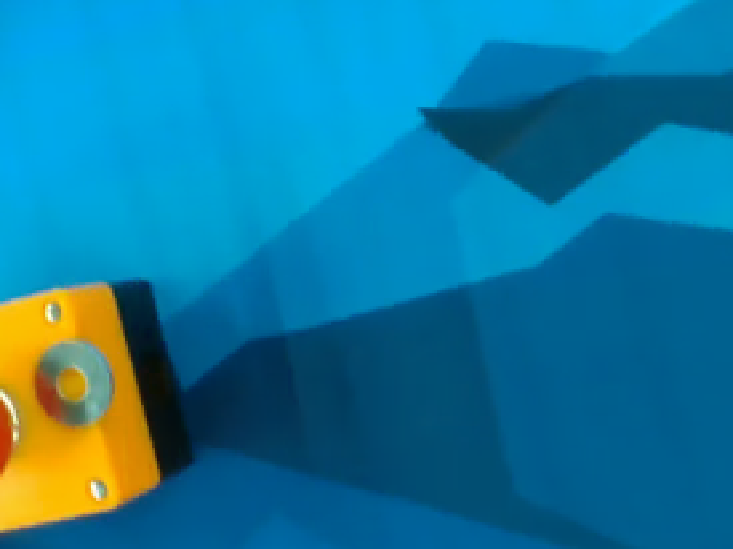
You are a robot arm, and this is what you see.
What is the distance between the spot at pixel x=539, y=329 and the spot at pixel x=289, y=233, measured point to point? Use cm. No need to be exact.
9 centimeters
What's the spatial distance between the spot at pixel x=174, y=502 and the spot at pixel x=707, y=49? Use cm. No need to be exact.
24 centimeters
Estimate how far the spot at pixel x=619, y=299 lies from the spot at pixel x=241, y=291 in the physical scene. Use cm. No need to be exact.
13 centimeters
Find the distance between the spot at pixel x=707, y=49 and the camera. Use cm. No need to be exact.
39 centimeters
How far away from the viewer does the spot at pixel x=174, y=502 sit? Use cm. No need to be exact.
44 centimeters
What is the depth value of the spot at pixel x=289, y=233? Use cm. No need to be exact.
43 centimeters
